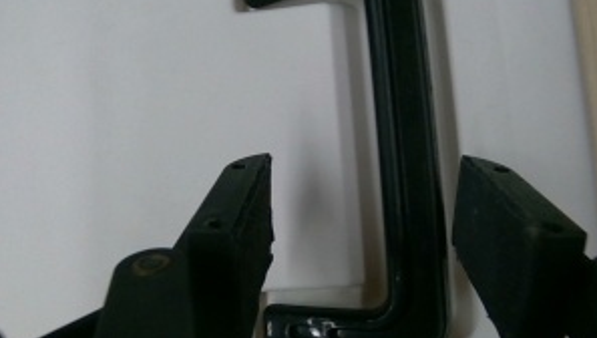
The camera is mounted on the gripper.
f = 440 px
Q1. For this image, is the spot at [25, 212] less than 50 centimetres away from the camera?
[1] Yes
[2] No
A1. [1] Yes

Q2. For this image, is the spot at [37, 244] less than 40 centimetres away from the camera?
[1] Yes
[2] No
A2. [1] Yes

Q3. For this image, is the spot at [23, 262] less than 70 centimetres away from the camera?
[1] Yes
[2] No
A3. [1] Yes

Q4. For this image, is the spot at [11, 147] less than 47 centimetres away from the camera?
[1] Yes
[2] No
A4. [1] Yes

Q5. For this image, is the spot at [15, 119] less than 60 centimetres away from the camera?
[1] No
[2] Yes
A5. [2] Yes

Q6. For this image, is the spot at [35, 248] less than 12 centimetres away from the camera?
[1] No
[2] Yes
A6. [1] No

